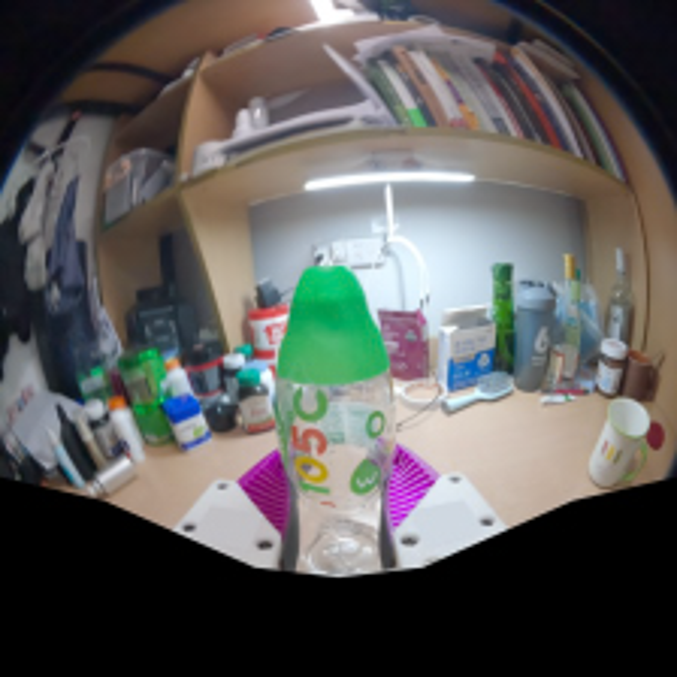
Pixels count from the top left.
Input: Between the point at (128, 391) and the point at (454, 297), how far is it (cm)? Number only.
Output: 79.9
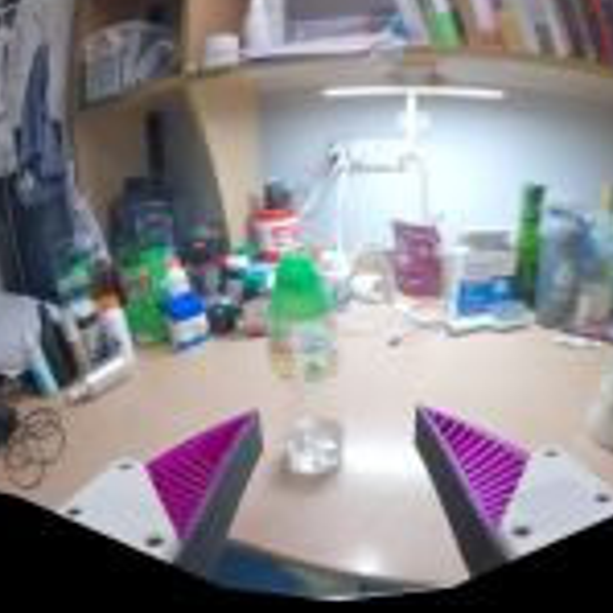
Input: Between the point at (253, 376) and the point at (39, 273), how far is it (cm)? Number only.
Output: 52.5
